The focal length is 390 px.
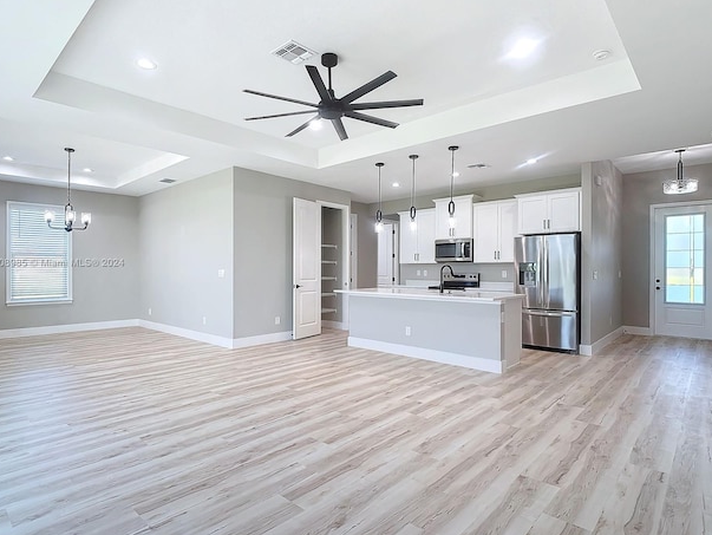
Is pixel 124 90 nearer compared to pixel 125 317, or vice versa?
pixel 124 90

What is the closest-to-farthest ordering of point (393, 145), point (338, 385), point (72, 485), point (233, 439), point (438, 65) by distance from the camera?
point (72, 485) → point (233, 439) → point (438, 65) → point (338, 385) → point (393, 145)

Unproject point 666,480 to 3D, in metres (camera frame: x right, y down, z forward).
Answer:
(1.82, 1.24, 2.35)

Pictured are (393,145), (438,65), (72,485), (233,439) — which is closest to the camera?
(72,485)

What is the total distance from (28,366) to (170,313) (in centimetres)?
256

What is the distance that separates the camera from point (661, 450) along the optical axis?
2.72 meters

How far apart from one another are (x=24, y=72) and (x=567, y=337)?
6.74m

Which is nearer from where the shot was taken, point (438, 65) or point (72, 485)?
point (72, 485)

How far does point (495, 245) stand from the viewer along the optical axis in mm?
7027

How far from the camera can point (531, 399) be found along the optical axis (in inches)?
146

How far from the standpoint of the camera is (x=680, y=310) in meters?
6.93

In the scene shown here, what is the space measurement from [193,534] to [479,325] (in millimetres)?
3707

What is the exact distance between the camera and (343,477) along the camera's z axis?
233cm

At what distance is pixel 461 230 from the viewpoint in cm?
738

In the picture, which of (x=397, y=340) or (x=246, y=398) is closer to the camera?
(x=246, y=398)

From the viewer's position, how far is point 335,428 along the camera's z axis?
120 inches

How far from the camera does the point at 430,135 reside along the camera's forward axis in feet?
15.1

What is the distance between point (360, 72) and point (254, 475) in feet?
10.6

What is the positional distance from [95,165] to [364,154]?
461 centimetres

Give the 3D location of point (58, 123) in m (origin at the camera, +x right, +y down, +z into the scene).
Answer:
(-3.04, -1.47, 3.97)

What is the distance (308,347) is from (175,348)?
6.61ft

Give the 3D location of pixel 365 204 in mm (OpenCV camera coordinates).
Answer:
(218, -1465, 9192)

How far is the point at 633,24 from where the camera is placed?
96.5 inches
